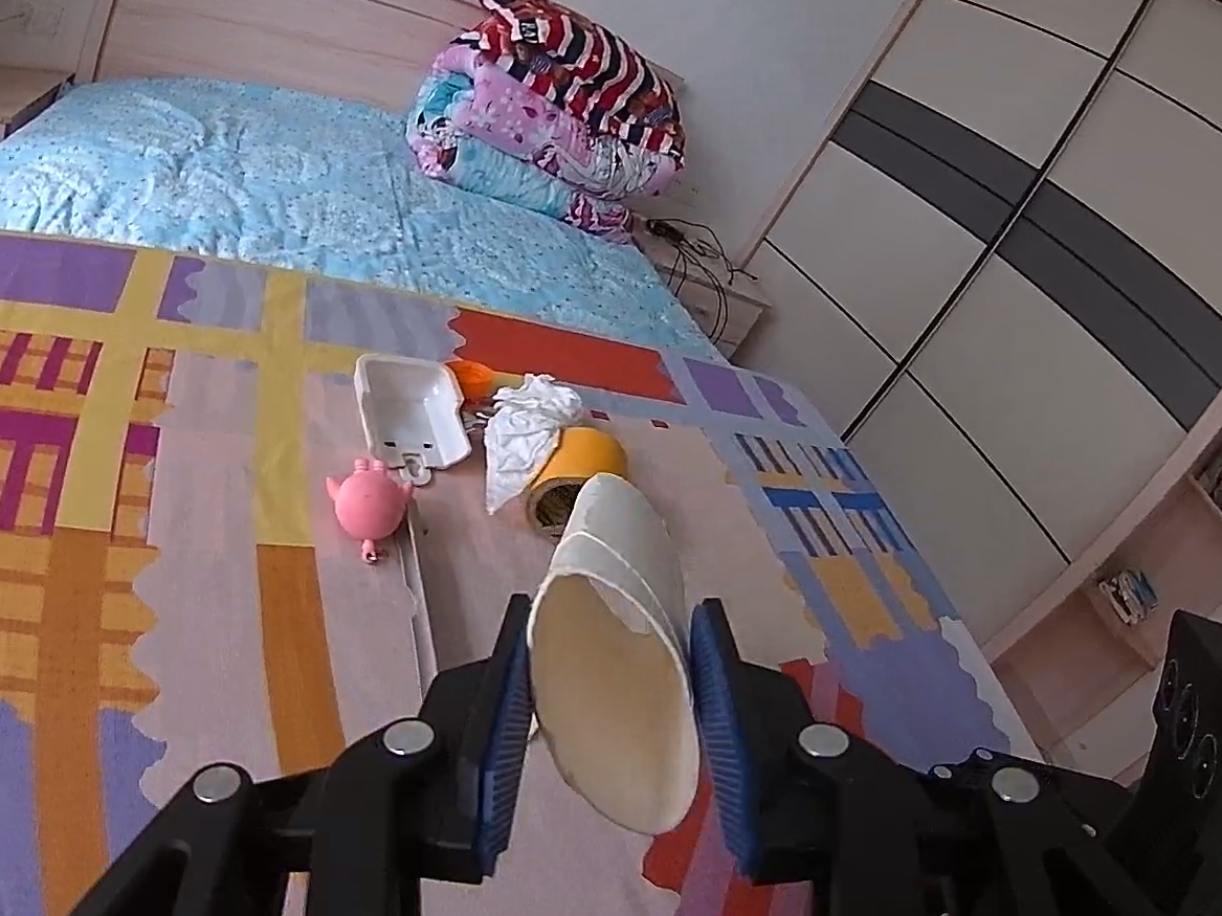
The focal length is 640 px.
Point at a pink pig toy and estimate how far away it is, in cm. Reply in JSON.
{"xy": [367, 504], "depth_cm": 24.8}
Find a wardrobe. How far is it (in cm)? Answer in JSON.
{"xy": [1067, 247], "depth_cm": 144.4}
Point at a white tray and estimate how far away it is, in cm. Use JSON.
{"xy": [408, 415], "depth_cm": 32.1}
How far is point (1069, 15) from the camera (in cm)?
131.4
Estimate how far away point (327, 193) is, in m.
1.05
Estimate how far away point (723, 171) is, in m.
2.13
